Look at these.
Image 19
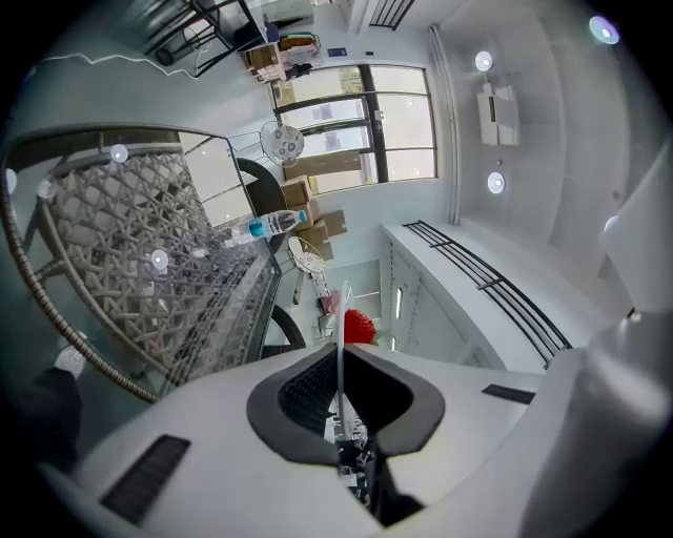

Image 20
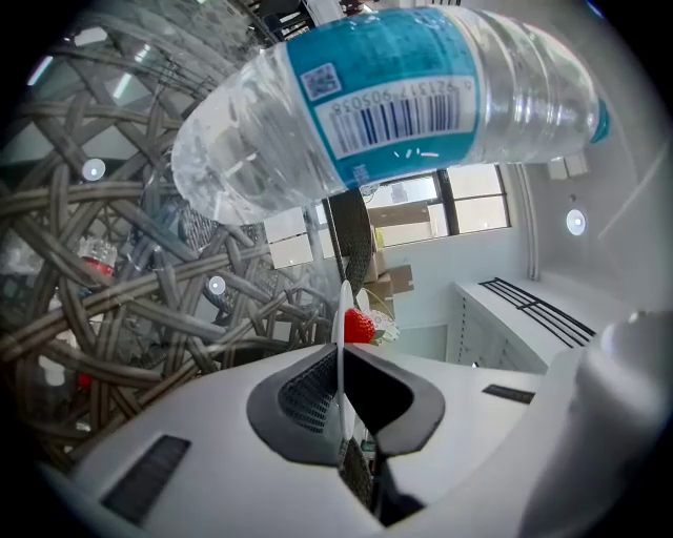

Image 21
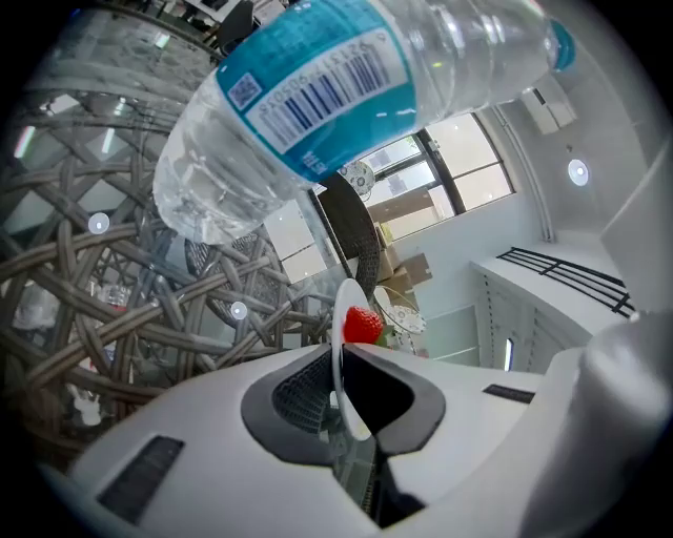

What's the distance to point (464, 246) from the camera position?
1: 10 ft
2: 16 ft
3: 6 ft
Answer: 1
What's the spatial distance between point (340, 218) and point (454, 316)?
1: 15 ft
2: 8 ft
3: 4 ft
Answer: 1
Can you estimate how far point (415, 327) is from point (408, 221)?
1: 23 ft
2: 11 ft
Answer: 2
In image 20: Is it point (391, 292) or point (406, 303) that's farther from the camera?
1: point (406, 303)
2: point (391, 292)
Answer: 1
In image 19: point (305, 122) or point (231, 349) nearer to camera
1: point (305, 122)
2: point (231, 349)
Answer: 2
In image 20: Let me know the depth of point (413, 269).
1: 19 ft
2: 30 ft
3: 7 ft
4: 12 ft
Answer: 4
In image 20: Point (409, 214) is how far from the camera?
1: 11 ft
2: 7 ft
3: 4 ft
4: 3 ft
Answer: 1
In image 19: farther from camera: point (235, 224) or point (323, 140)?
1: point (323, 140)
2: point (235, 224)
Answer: 1
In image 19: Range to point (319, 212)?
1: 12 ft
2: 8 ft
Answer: 1
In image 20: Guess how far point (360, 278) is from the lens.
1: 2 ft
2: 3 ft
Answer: 1
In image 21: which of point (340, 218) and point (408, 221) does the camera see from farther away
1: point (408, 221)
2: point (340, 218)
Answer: 1
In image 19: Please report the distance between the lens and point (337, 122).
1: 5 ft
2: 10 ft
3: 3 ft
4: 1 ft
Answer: 2
